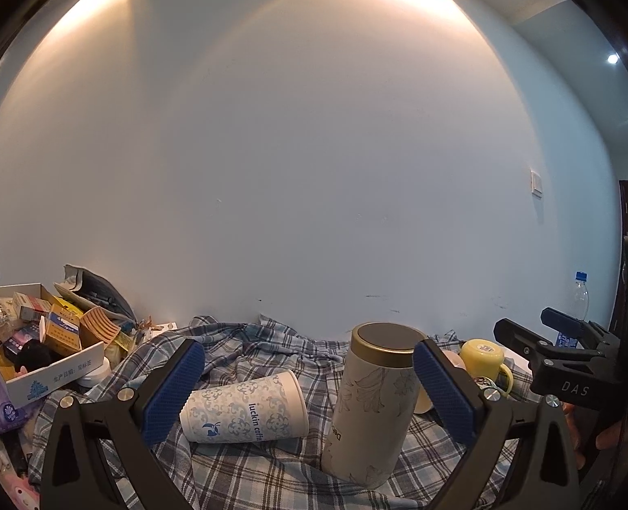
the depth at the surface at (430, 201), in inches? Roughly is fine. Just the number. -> 22
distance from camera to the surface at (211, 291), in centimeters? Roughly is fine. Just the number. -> 50
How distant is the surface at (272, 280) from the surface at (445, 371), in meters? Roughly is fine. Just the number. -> 0.46
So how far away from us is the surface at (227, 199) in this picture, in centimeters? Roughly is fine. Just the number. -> 49
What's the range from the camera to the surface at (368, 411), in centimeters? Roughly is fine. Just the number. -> 15
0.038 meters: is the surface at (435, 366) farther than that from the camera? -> Yes
